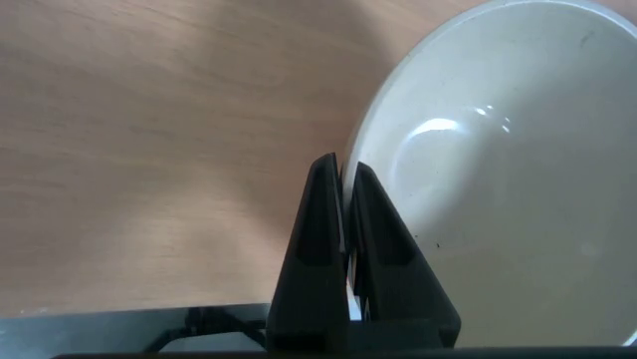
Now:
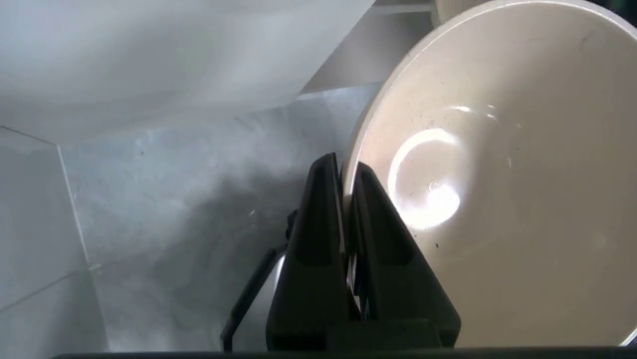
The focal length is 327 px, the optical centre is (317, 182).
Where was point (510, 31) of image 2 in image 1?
moved
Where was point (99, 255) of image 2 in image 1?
out of view
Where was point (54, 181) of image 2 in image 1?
out of view
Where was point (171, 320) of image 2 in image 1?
out of view
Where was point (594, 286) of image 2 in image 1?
out of view
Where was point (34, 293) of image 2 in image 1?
out of view
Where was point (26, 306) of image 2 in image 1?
out of view
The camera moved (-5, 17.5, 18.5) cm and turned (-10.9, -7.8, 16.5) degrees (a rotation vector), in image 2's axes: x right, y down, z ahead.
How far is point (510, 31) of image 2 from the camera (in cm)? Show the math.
Same point in image 1: it moved, so can't triangulate
Estimated depth ≈ 12.2 cm
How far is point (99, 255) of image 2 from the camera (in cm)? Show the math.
Same point in image 1: out of view, so can't triangulate
Estimated depth ≈ 59.3 cm
